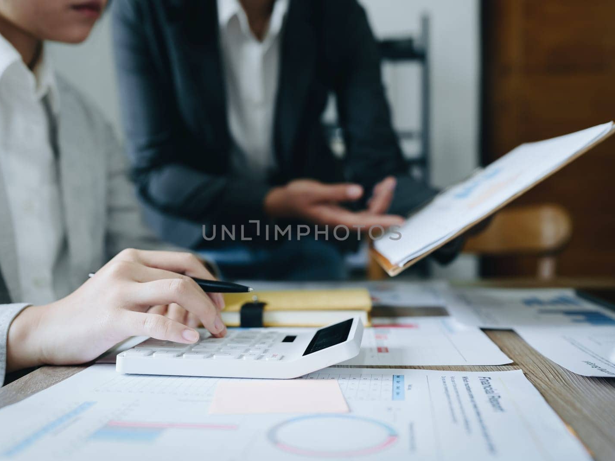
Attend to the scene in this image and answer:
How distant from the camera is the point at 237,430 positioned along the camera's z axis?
281mm

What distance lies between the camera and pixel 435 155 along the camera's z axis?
71.0 inches

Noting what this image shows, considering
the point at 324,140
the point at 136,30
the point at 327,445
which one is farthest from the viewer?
the point at 324,140

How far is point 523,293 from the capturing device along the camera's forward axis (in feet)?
2.41

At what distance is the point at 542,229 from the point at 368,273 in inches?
17.1

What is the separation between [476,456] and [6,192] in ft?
1.79

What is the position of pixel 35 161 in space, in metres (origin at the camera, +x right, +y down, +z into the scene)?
(-0.38, -0.10, 0.67)

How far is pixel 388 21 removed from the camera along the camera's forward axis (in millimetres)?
1729

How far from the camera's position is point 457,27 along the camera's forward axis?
1729mm

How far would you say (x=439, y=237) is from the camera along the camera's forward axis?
49 cm

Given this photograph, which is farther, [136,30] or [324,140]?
[324,140]

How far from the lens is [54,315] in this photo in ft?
1.32

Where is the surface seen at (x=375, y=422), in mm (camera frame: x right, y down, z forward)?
(41, 115, 290)

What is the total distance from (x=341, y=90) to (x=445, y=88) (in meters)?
0.88

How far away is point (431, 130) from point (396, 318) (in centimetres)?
134

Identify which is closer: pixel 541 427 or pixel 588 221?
pixel 541 427

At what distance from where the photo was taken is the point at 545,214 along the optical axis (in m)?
1.19

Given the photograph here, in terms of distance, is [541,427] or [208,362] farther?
[208,362]

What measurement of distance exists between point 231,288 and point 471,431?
253mm

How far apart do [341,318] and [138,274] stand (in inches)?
8.7

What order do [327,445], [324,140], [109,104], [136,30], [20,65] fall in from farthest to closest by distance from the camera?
1. [109,104]
2. [324,140]
3. [136,30]
4. [20,65]
5. [327,445]

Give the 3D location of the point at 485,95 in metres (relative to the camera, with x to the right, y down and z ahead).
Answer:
(0.65, -0.49, 1.77)

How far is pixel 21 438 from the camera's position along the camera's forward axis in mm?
268
